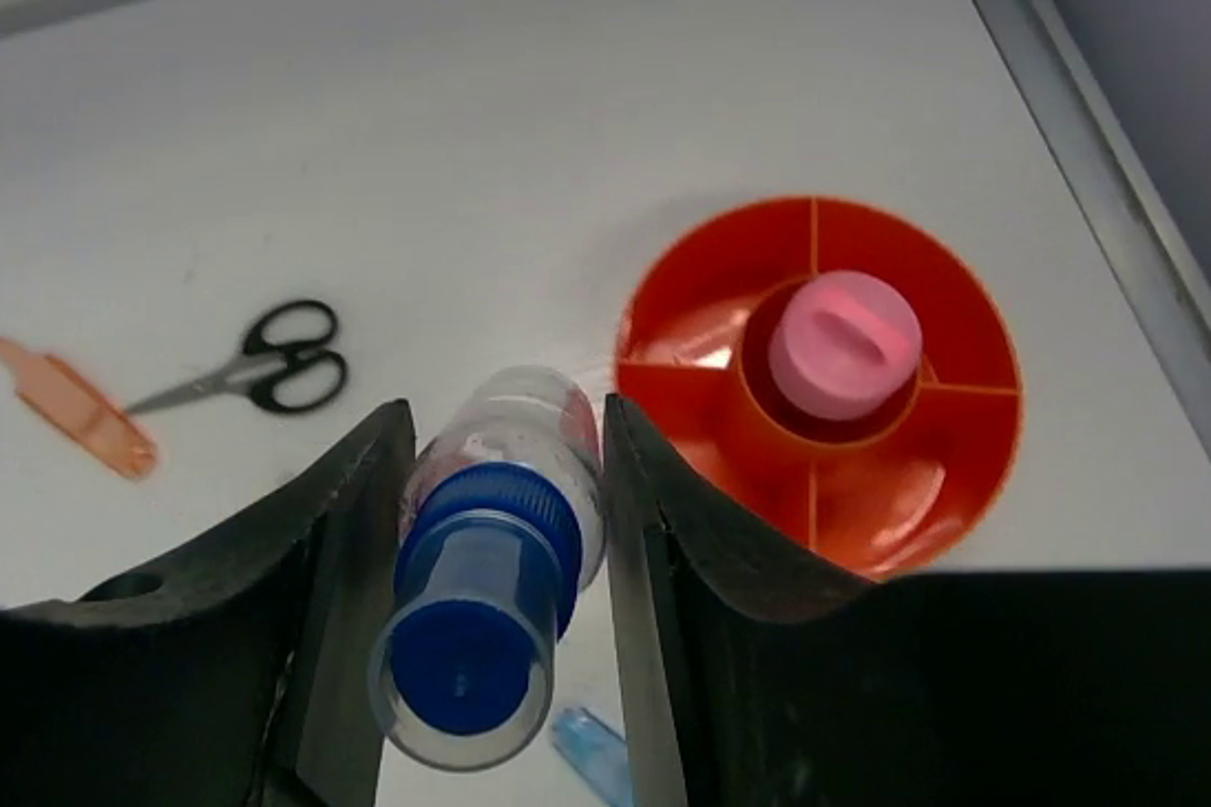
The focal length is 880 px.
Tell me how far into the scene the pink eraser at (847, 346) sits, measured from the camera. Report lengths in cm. 26.2 centimetres
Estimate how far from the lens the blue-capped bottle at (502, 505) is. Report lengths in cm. 11.4 centimetres
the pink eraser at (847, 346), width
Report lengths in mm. 47 millimetres
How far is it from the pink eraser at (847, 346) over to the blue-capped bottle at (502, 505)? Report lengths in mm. 178 millimetres
